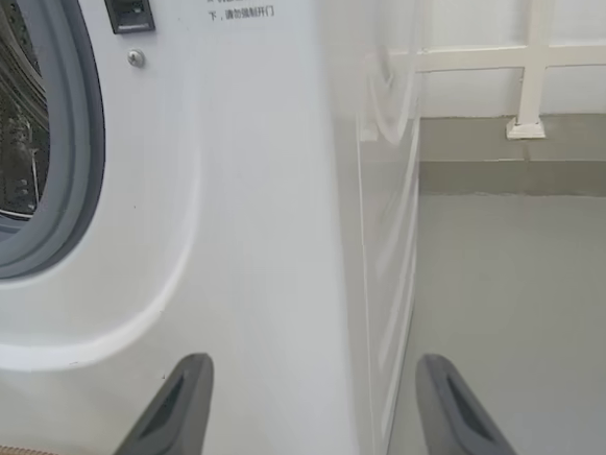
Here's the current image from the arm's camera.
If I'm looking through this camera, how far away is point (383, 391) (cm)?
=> About 40.7 cm from the camera.
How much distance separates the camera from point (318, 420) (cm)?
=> 32.1 cm or so.
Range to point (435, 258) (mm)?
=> I'd say 808 mm.
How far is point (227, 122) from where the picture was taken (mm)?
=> Close to 230 mm.
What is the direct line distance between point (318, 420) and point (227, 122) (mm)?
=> I'd say 198 mm.
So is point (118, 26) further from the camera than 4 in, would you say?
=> yes
